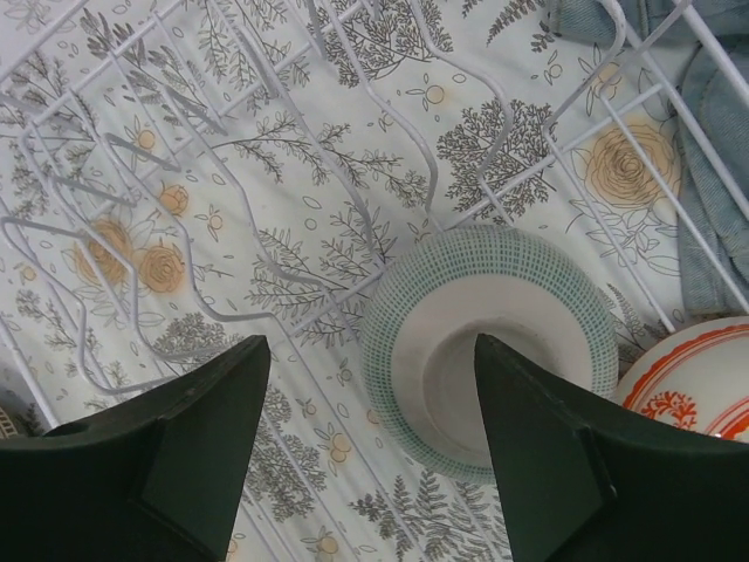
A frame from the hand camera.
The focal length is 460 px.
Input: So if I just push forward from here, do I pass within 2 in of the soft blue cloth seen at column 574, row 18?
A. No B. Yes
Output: A
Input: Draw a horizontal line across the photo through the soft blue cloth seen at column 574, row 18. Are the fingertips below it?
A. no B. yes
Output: B
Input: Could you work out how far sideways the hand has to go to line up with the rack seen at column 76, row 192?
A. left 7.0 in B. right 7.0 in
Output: A
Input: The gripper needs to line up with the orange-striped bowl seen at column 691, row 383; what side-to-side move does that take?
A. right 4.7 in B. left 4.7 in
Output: A
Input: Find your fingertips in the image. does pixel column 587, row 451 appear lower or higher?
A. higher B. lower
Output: B
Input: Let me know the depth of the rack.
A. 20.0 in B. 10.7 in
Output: B
